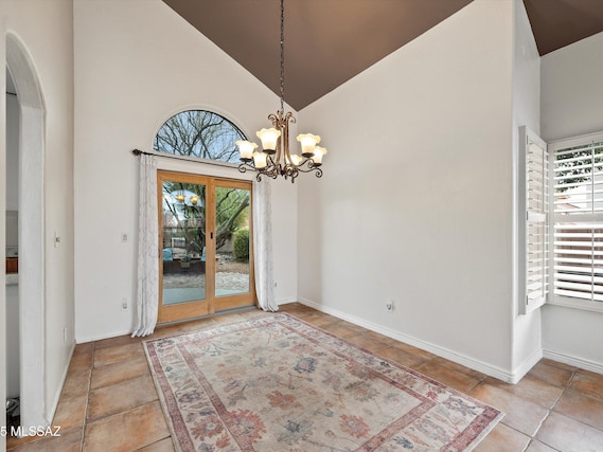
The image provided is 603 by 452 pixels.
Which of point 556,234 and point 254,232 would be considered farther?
point 254,232

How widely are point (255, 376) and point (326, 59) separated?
395 cm

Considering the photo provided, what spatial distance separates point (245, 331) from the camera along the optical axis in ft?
11.9

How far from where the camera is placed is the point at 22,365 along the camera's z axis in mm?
1864

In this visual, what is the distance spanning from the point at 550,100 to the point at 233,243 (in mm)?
4345

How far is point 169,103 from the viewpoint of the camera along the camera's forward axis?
12.9 feet

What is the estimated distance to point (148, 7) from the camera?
384 centimetres

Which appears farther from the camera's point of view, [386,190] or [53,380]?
[386,190]

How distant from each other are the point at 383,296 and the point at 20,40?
3.74m

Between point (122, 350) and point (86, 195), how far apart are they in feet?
6.02

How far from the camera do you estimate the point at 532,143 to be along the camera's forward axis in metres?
2.57

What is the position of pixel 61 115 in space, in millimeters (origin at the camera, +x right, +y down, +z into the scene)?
(-2143, -988, 2585)

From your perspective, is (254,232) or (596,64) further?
(254,232)

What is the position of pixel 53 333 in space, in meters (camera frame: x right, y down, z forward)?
(-1.88, 0.82, 2.19)

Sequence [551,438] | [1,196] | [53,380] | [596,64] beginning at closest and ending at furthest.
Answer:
[1,196] → [551,438] → [53,380] → [596,64]

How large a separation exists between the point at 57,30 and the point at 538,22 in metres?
4.31

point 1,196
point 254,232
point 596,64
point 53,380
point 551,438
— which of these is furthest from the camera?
point 254,232

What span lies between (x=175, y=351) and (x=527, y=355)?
3546 millimetres

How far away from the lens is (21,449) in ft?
5.81

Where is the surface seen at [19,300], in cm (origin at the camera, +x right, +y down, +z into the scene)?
(-179, 47, 184)

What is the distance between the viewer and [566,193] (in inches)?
109

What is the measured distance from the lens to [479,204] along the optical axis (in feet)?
8.70

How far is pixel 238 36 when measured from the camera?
404cm
